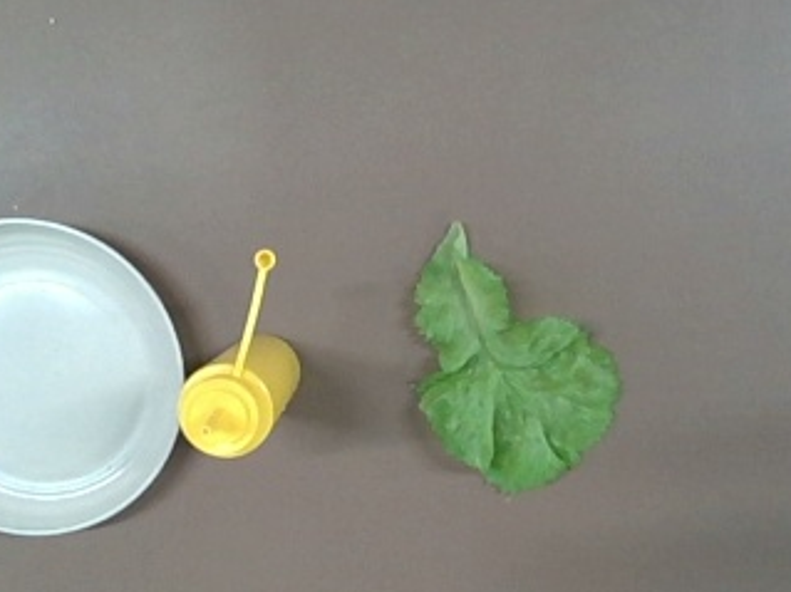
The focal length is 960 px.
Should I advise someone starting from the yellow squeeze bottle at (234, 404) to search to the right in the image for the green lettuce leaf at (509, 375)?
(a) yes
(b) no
a
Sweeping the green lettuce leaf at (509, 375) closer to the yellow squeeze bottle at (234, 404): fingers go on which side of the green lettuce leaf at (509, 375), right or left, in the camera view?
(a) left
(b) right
b
